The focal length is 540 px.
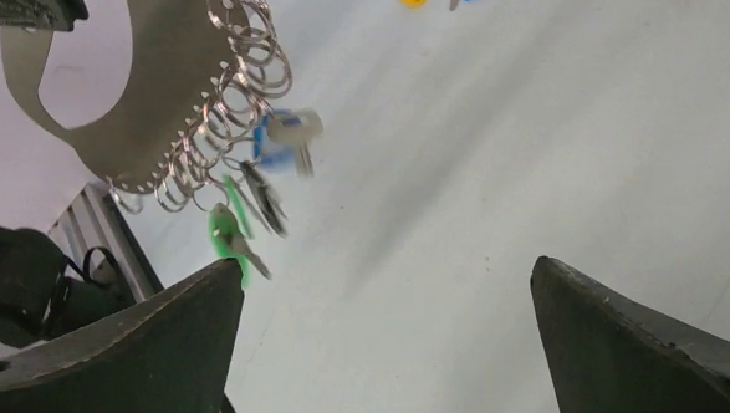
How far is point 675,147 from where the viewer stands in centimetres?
30.7

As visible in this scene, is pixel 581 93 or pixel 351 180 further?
pixel 351 180

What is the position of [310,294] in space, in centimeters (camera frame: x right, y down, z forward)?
(-4.3, 6.9, 42.3)

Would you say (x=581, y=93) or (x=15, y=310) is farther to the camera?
(x=15, y=310)

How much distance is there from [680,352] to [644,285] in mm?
226

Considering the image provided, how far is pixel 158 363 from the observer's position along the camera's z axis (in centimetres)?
9.6

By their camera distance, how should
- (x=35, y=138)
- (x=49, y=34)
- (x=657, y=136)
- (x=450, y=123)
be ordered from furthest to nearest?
1. (x=35, y=138)
2. (x=450, y=123)
3. (x=657, y=136)
4. (x=49, y=34)

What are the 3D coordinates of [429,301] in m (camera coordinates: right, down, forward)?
(0.043, 0.063, 0.355)

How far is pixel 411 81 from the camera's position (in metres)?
0.480

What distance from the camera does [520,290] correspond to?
0.321 meters

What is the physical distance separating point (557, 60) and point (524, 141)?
73mm

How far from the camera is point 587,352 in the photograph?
0.350 ft

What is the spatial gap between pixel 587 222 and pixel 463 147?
0.120 metres

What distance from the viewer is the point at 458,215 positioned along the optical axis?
14.80 inches

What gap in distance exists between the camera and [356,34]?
572 mm

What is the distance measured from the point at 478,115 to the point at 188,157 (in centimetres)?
24.6

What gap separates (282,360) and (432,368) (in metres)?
0.130

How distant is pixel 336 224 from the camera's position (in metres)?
0.447

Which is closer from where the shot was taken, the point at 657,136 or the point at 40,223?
the point at 657,136

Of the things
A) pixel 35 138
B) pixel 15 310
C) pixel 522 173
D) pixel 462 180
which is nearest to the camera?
pixel 522 173

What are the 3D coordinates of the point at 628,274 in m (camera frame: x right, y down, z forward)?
(0.146, 0.037, 0.288)

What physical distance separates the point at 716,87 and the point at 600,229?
111 mm

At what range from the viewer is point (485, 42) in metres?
0.448
